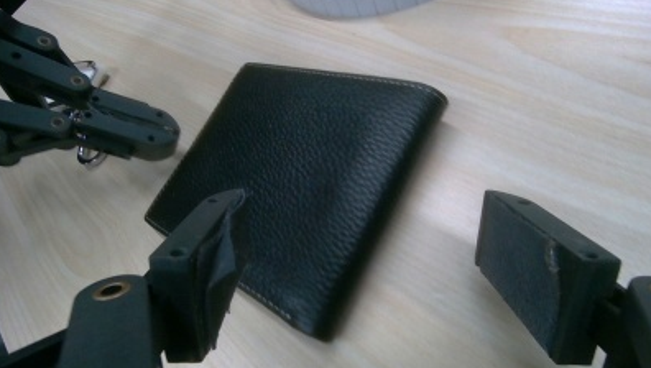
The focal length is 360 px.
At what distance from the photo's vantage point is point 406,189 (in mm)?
141

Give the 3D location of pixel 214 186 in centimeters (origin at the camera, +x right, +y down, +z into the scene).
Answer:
(-5.0, 0.1, 16.3)

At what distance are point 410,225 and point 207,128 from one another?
111 mm

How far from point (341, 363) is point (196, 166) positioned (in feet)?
0.360

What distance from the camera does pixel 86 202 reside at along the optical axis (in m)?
0.216

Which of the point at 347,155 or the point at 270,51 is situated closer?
the point at 347,155

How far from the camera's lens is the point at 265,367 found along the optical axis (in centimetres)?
13.3

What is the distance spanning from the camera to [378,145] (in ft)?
0.443

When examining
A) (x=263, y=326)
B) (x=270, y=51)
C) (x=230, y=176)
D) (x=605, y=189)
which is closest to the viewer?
(x=605, y=189)

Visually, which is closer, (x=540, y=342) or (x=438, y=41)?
(x=540, y=342)

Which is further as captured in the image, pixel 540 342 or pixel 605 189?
pixel 605 189

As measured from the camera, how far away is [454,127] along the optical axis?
14.5 centimetres

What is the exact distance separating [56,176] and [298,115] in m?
0.188

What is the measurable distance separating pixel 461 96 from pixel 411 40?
0.043 meters

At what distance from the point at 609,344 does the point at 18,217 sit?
30.7cm

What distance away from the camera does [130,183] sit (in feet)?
0.680

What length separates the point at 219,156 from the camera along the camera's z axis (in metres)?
0.169

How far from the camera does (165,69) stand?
0.245m

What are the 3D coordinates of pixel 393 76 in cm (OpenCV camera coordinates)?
(3.2, -5.1, 16.8)

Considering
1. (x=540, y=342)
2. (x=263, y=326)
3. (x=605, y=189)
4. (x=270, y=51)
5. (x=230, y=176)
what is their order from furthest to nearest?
(x=270, y=51)
(x=230, y=176)
(x=263, y=326)
(x=605, y=189)
(x=540, y=342)

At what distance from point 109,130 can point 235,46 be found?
0.097 m

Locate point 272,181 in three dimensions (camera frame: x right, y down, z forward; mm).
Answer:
(-22, -1, 150)

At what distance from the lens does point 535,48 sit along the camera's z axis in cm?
14.6
